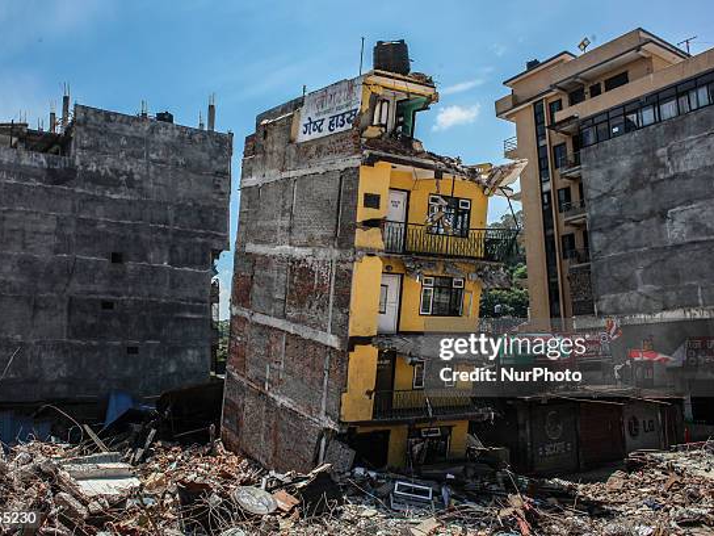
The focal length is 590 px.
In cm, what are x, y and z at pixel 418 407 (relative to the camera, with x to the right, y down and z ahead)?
(235, 538, 2271)

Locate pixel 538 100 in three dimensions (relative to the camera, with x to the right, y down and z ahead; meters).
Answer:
(14.23, -13.11, 46.26)

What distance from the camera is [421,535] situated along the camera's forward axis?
14976 mm

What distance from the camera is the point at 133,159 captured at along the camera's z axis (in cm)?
3513

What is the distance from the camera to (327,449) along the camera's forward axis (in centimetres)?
2065

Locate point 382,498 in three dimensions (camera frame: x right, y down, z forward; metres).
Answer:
(0.78, 7.03, 17.98)

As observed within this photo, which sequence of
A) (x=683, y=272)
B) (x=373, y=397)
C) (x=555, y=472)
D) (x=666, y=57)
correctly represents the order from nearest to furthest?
(x=373, y=397), (x=555, y=472), (x=683, y=272), (x=666, y=57)

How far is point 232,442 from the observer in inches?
1075

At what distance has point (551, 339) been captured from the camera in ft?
90.7

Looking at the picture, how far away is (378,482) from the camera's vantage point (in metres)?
18.9

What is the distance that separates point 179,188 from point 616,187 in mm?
27466

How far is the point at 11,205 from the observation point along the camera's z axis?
31.7 m

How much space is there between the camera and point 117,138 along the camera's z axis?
34.7m

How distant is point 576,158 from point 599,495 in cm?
2839

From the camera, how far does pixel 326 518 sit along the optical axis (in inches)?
633

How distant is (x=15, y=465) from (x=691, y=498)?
64.9ft

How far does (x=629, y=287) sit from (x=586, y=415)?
38.6 ft

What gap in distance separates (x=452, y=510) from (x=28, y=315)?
25.7 meters

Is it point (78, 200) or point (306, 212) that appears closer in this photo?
point (306, 212)

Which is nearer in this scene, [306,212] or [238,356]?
[306,212]

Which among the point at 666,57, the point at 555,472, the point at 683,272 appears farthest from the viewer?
the point at 666,57

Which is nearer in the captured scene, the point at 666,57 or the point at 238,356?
the point at 238,356

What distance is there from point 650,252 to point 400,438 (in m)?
21.7
